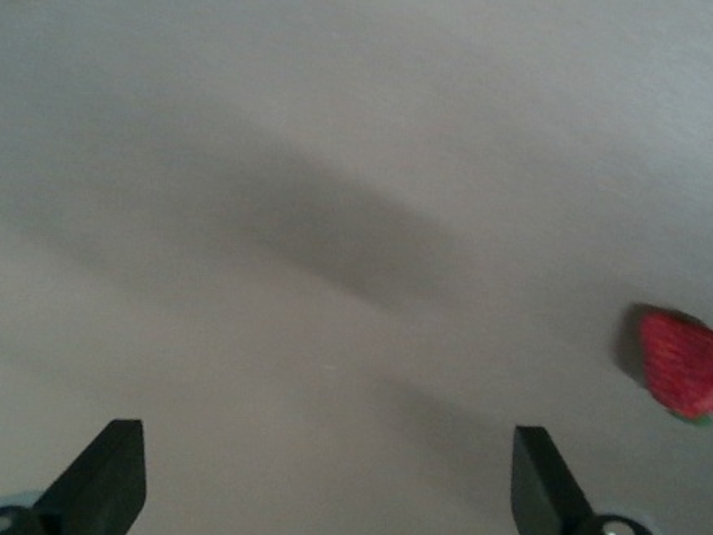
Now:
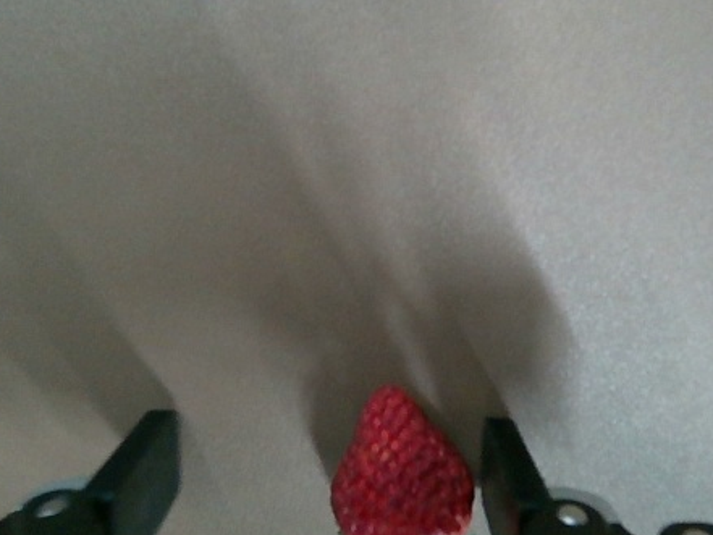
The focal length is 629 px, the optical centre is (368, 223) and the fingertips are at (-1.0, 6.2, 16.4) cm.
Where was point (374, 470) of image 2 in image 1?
[668, 365]
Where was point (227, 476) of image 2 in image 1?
[580, 415]
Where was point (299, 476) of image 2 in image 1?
[624, 392]
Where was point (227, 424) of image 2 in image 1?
[564, 386]
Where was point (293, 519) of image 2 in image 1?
[634, 419]
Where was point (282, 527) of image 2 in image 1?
[631, 428]
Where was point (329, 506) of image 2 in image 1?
[652, 399]
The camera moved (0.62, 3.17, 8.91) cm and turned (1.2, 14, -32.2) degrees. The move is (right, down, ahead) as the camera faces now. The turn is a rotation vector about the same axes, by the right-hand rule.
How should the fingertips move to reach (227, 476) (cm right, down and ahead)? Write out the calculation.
In image 1: (580, 415)
Lens distortion: small
With the camera's turn undone = (580, 415) rotated by (-1.2, -14, 32.2) degrees = (294, 464)
Disparity in x = 294 - 227 = 67 px
Pixels from centre = 294 - 368 = -74 px
Depth = (focal length * move right - pixels from centre * move ahead) / disparity = (629 * 0.62 - (-74) * 8.91) / 67 = (389.98 - (-659.34)) / 67 = 1049.32 / 67 = 15.7 cm
Right of the camera = (x - centre x) * depth / focal length = (227 - 368) * 15.7 / 629 = -3.5 cm
Down from the camera = (y - centre y) * depth / focal length = (476 - 223) * 15.7 / 629 = 6.3 cm
From the fingertips = (right, down, depth) - fingertips = (-3.5, 6.3, 15.7) - (-1.0, 6.2, 16.4) = (-2.5, 0.1, -0.7) cm
Between the fingers? maybe
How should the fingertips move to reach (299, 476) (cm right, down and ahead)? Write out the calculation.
In image 1: (624, 392)
Lens distortion: small
With the camera's turn undone = (624, 392) rotated by (-1.2, -14, 32.2) degrees = (342, 463)
Disparity in x = 342 - 299 = 43 px
Pixels from centre = 342 - 368 = -26 px
Depth = (focal length * move right - pixels from centre * move ahead) / disparity = (629 * 0.62 - (-26) * 8.91) / 43 = (389.98 - (-231.66)) / 43 = 621.64 / 43 = 14.5 cm
Right of the camera = (x - centre x) * depth / focal length = (299 - 368) * 14.5 / 629 = -1.6 cm
Down from the camera = (y - centre y) * depth / focal length = (476 - 223) * 14.5 / 629 = 5.8 cm
From the fingertips = (right, down, depth) - fingertips = (-1.6, 5.8, 14.5) - (-1.0, 6.2, 16.4) = (-0.6, -0.4, -1.9) cm
Between the fingers? yes
